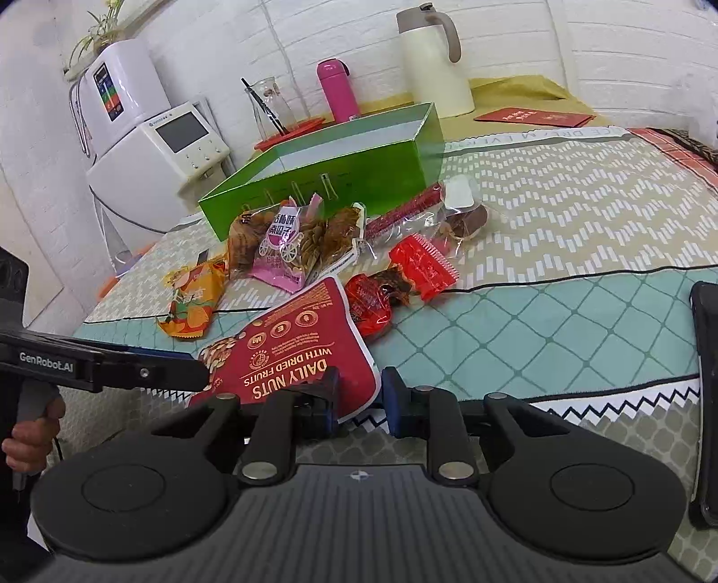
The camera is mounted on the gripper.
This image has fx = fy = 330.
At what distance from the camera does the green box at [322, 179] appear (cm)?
31.3cm
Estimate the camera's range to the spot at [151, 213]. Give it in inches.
33.0in
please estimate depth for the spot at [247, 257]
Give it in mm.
308mm
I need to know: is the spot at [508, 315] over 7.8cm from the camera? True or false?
True
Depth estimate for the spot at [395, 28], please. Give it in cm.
60.7cm
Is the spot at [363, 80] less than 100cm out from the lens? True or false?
True
